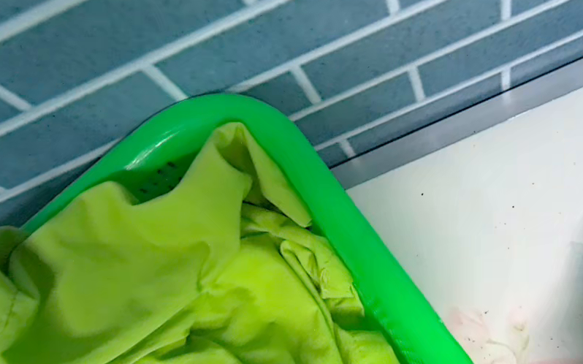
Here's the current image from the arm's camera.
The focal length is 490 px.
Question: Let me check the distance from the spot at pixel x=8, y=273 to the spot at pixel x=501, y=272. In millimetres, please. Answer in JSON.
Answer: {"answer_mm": 277}

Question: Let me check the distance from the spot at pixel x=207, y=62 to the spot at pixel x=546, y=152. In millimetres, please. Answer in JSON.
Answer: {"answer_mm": 213}

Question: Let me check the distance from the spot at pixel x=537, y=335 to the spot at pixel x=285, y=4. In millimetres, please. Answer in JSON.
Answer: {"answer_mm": 219}

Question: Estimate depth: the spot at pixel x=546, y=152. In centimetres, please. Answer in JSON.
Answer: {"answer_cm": 30.7}

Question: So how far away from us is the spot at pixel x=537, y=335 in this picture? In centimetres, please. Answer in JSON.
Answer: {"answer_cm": 26.7}

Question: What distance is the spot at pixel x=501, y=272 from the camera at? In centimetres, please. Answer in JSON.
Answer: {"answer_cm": 29.1}

